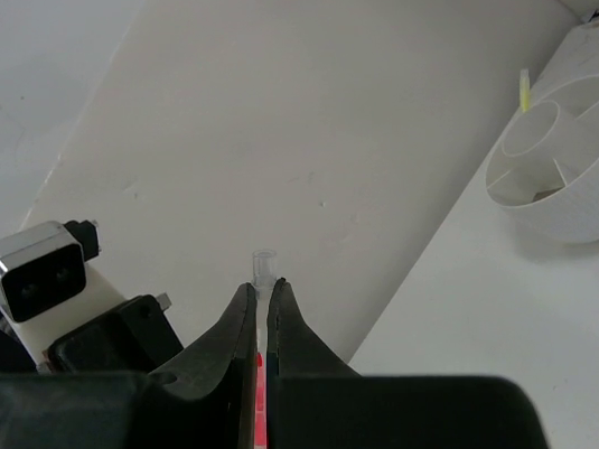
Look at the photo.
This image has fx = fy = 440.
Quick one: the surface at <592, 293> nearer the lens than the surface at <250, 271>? yep
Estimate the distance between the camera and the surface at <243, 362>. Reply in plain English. The camera is 8.1 centimetres from the surface at <243, 362>.
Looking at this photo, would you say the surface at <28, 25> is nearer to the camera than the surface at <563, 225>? nope
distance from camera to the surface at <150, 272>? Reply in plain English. About 68.7 centimetres.
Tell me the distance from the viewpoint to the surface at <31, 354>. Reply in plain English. Looks like 22.4 centimetres.
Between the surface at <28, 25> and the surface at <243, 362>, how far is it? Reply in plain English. Approximately 72.3 centimetres.
